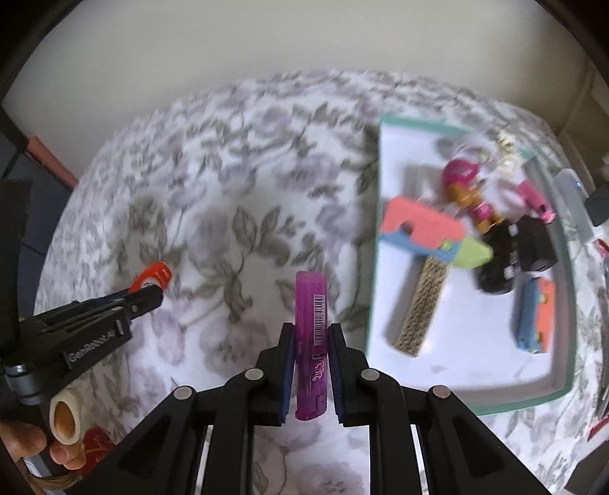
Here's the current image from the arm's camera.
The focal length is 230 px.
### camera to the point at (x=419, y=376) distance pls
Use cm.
Depth: 15.8 centimetres.

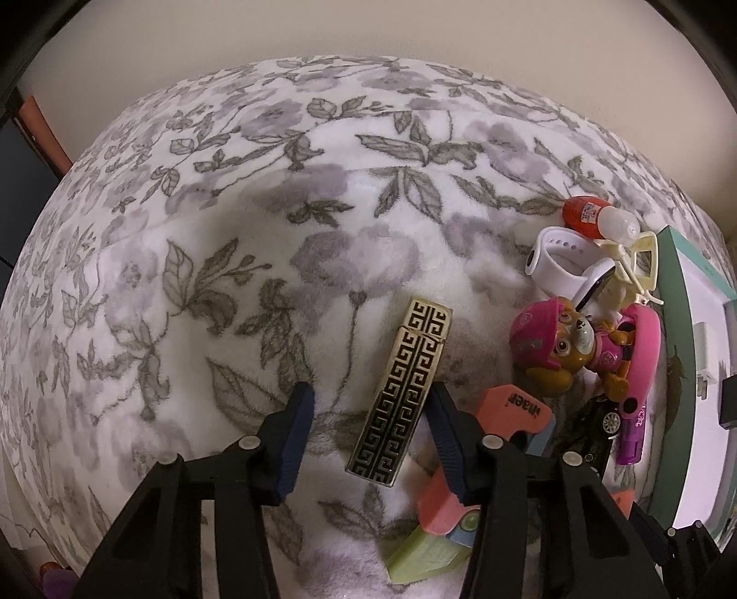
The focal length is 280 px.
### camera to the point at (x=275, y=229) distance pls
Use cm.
Depth: 15.4 centimetres.

